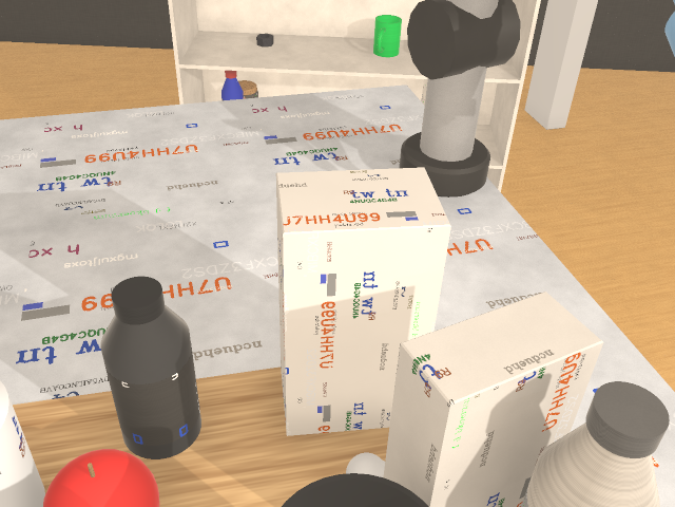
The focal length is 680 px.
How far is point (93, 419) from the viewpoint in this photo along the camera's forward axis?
0.49 meters

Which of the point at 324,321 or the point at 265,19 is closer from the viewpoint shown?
the point at 324,321

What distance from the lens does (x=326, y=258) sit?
39.0 cm

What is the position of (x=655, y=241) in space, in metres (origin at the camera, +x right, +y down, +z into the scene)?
(1.082, -0.041, 2.310)

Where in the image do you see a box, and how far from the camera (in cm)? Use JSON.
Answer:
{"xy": [353, 289], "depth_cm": 40.8}

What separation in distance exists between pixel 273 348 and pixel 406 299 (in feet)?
0.57

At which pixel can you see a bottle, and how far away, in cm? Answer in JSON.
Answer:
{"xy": [151, 371], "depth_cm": 41.4}

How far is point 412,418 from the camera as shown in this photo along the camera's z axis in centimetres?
32.8

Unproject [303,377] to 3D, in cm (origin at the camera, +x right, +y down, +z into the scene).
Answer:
(-2.3, 8.2, 44.8)

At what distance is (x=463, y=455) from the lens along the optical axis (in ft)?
1.06

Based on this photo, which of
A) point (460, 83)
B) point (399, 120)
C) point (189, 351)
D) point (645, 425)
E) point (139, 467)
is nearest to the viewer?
point (645, 425)

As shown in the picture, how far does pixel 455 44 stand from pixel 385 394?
34.7cm

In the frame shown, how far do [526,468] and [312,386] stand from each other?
0.15 m

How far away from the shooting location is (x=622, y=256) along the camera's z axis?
2236 mm

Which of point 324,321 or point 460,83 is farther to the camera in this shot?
point 460,83

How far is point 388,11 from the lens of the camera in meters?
1.74

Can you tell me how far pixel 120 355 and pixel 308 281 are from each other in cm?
12.4

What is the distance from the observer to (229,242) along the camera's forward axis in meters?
0.67

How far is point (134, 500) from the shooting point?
15.11 inches
